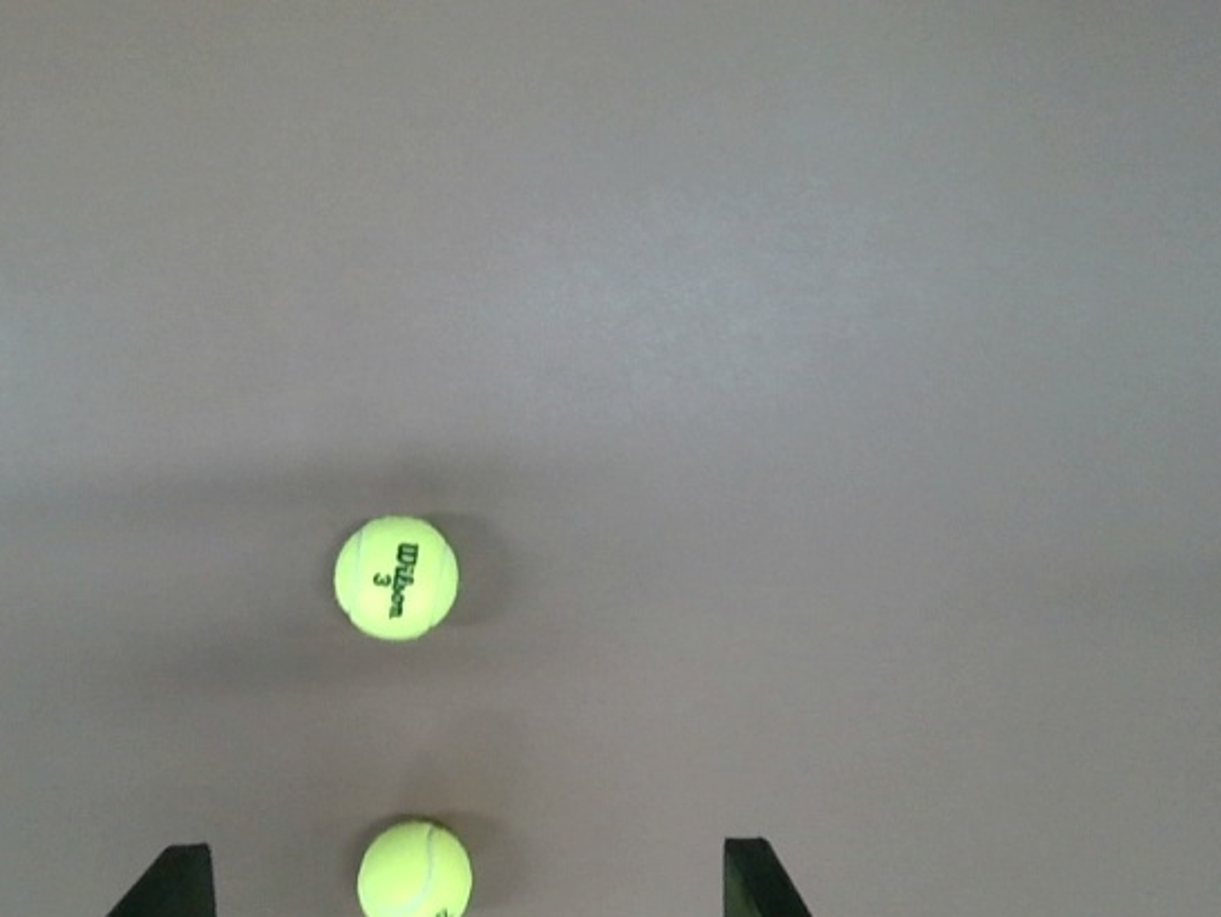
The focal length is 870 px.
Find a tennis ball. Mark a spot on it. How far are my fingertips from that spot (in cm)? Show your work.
Where the fingertips would meet: pixel (469, 855), depth ≈ 16.4 cm
Tennis ball: pixel (394, 580), depth ≈ 45.6 cm
Ahead = object depth - fingertip depth = 45.6 - 16.4 = 29.2 cm
Right of the fingertips ≈ -5.8 cm
Down from the fingertips ≈ -3.9 cm
Straight-line distance = √(ahead² + right² + down²) = √(29.2² + (-5.8)² + (-3.9)²) = 30.0 cm
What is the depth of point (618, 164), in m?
0.47
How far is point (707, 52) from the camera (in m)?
0.46
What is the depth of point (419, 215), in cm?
47.9
